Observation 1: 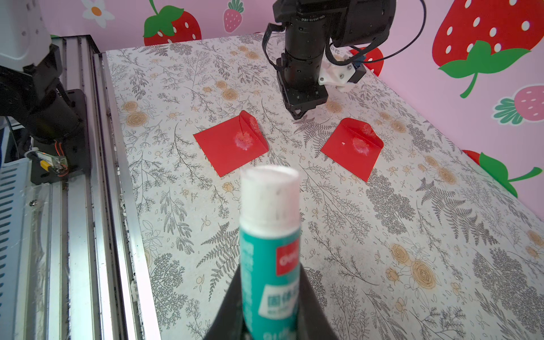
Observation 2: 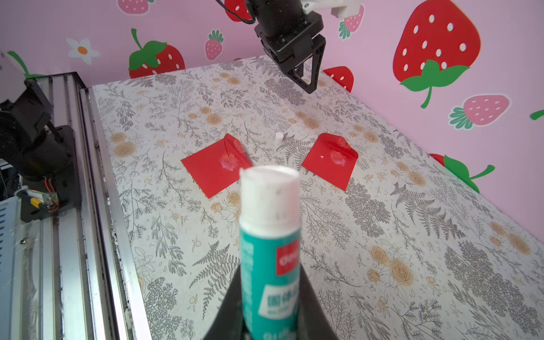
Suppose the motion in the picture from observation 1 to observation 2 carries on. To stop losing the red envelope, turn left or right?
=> Right.
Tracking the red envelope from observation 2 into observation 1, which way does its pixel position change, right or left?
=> Left.
